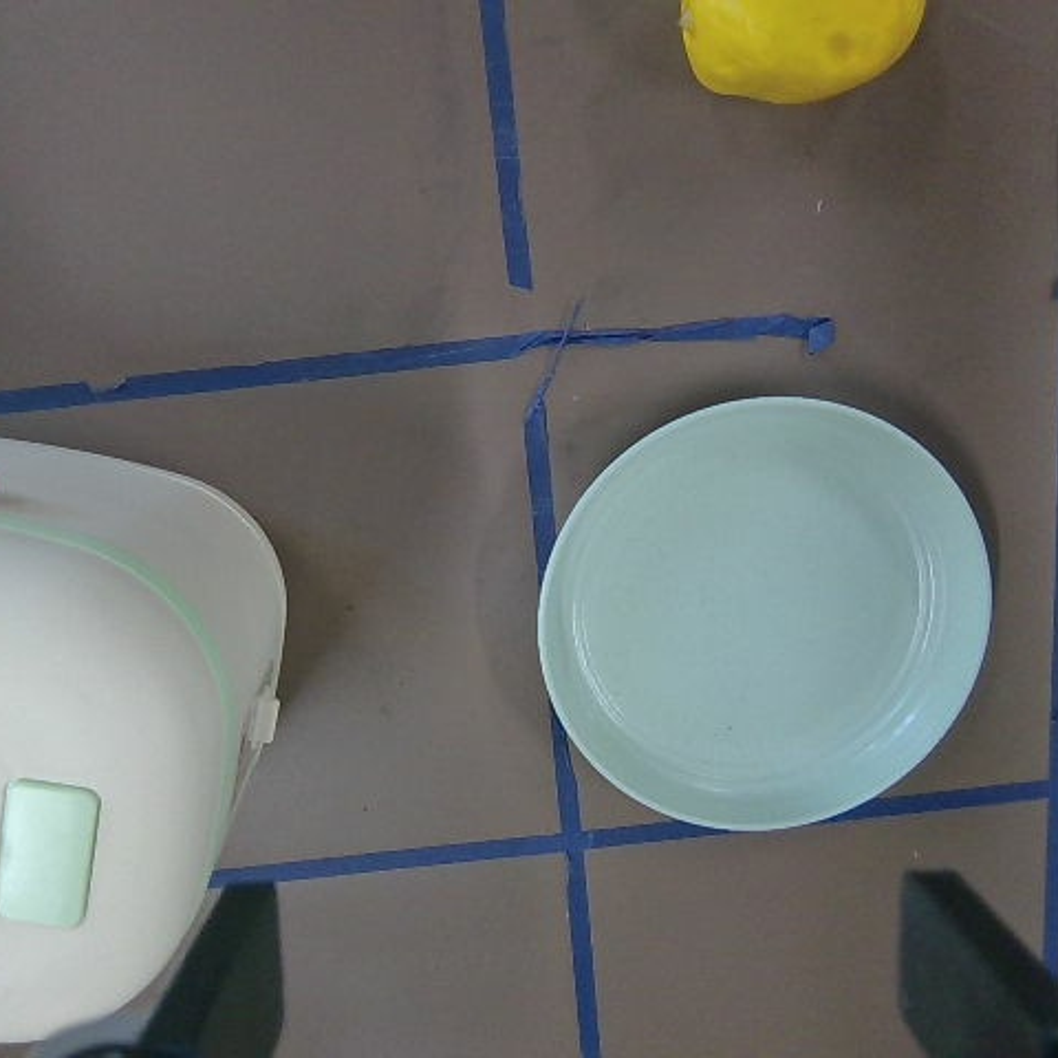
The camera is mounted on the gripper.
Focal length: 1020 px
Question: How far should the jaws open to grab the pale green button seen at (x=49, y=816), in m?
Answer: About 0.026 m, judging by the image.

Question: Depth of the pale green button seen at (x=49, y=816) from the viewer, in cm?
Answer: Somewhere near 28.7 cm.

